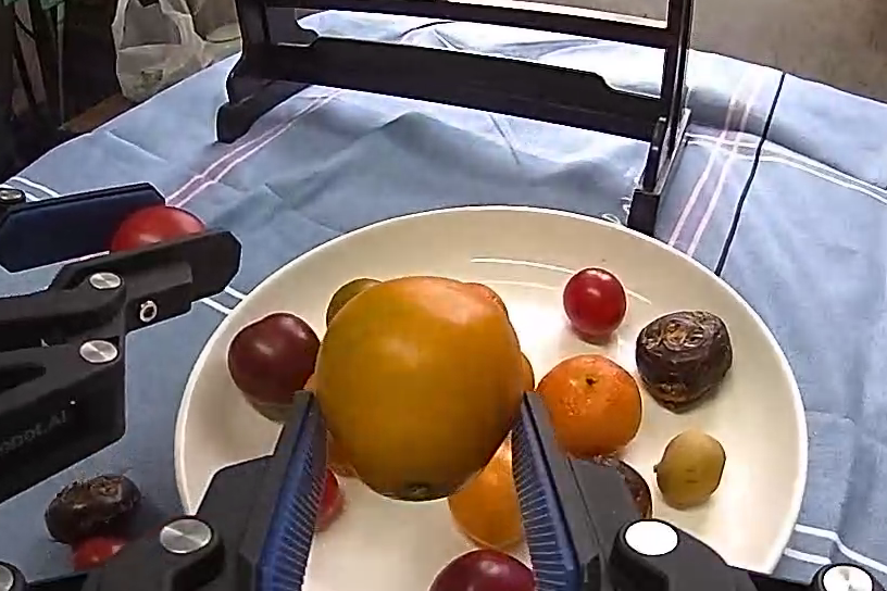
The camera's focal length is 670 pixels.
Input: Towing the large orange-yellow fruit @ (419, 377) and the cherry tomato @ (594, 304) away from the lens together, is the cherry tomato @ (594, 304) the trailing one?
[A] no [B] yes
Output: A
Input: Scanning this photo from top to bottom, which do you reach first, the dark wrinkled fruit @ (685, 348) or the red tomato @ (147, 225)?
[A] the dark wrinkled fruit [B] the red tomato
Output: B
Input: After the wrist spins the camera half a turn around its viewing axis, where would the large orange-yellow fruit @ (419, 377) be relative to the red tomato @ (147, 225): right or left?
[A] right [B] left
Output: B
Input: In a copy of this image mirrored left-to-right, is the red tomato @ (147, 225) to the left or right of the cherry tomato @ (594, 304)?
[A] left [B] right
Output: B
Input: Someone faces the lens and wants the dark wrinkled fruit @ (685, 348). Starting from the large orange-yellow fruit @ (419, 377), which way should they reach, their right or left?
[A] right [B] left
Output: B
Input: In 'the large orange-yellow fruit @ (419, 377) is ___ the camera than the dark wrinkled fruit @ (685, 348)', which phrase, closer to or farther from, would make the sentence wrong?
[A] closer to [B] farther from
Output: B
